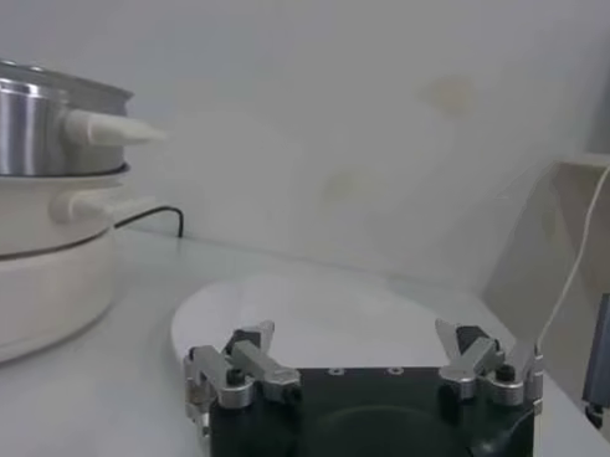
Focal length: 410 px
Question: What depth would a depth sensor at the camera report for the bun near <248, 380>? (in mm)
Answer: This photo doesn't show any bun.

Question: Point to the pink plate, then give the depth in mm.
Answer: This image doesn't seem to have a pink plate in it.

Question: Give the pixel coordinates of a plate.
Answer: <311, 311>

